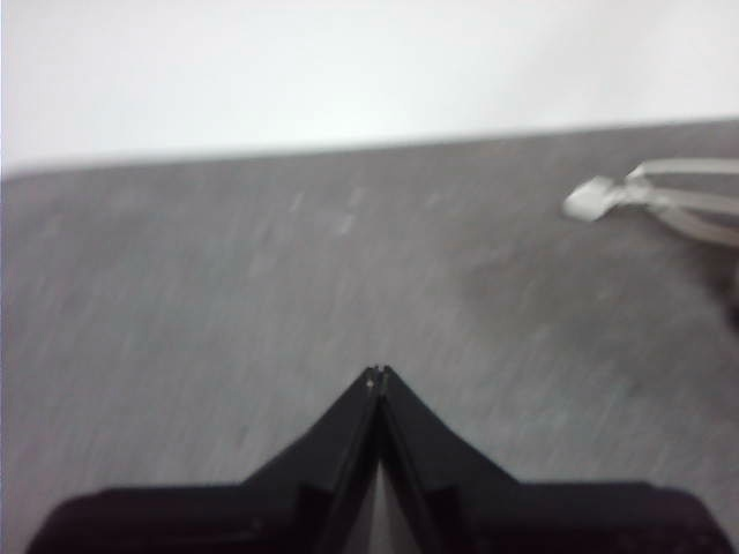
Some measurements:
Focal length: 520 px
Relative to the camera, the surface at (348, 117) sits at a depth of 698 millimeters.
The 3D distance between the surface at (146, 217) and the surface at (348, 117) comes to 304 millimeters.
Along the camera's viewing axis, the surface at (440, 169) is 621 millimeters out.
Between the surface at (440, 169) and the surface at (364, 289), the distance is 277 millimeters.
